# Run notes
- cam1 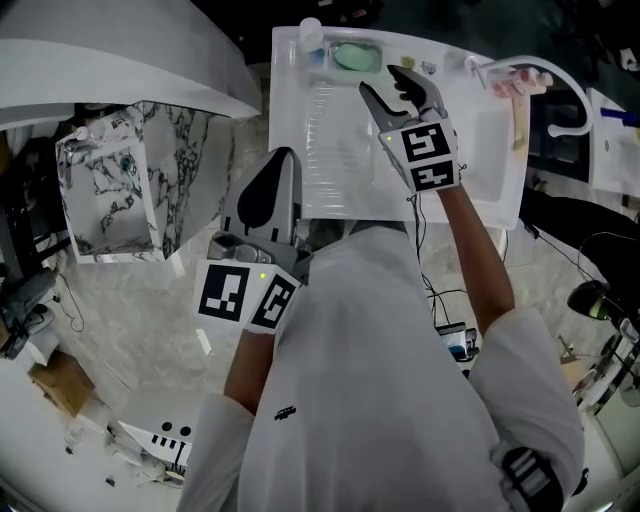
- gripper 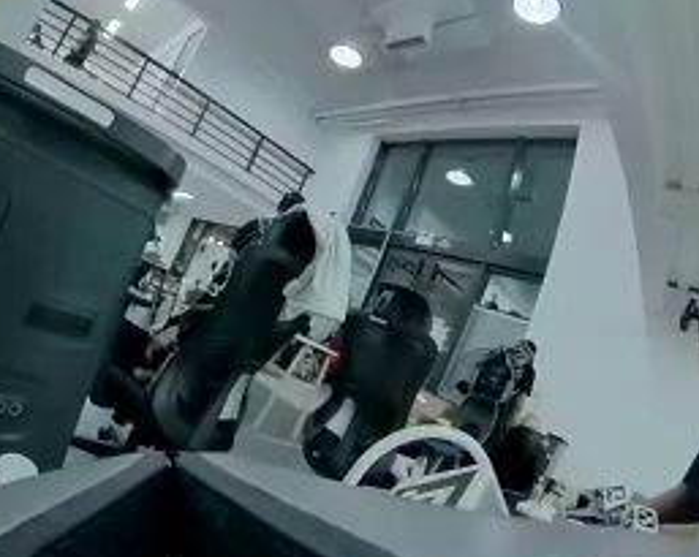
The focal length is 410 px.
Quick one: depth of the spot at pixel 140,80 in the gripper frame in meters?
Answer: 4.92 m.
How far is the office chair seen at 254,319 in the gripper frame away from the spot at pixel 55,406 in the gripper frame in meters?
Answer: 0.63 m.
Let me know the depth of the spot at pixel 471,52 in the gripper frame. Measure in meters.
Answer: 5.52 m.
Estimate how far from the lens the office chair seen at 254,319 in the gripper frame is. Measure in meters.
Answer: 1.12 m.
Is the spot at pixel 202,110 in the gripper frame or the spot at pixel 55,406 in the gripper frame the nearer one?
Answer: The spot at pixel 55,406 in the gripper frame.
